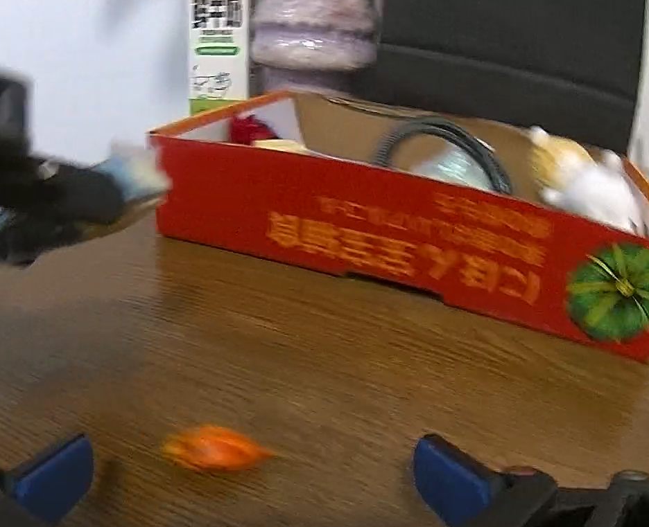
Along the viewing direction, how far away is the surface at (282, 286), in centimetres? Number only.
29.0
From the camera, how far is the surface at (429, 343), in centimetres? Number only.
25.2
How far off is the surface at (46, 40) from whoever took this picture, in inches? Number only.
29.8
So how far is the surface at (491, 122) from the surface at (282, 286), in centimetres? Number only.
27.8
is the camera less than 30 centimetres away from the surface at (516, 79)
nope
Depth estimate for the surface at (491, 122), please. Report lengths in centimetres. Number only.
44.8
